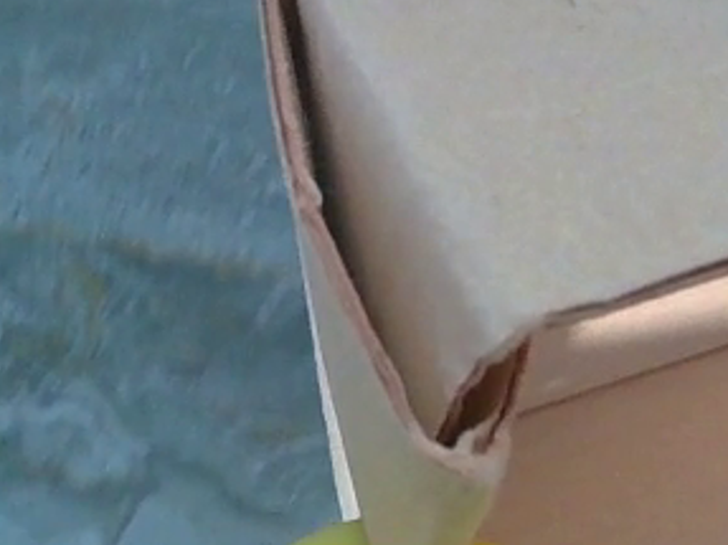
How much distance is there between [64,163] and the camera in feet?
0.774

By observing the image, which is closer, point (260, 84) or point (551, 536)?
point (551, 536)

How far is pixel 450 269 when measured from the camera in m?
0.058

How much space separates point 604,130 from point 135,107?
191 millimetres

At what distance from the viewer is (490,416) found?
6.2 centimetres

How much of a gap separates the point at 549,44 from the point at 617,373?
0.100m

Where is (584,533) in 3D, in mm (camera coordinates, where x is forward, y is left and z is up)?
(150, -33, -39)

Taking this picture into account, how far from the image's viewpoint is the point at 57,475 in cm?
22.4

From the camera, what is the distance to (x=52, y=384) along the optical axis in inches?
8.95

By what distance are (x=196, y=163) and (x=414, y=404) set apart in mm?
174

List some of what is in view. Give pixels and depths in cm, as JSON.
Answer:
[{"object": "salmon-pink paper box", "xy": [703, 117], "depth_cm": 6.2}]

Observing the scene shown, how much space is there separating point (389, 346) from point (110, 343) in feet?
0.555

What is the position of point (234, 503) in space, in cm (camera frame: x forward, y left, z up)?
(21.9, 2.8, -5.0)

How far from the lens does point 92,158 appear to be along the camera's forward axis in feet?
0.773

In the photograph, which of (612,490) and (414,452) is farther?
(612,490)

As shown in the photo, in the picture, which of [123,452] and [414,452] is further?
[123,452]

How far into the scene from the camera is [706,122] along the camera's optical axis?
6.2 cm

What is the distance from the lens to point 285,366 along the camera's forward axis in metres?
0.223
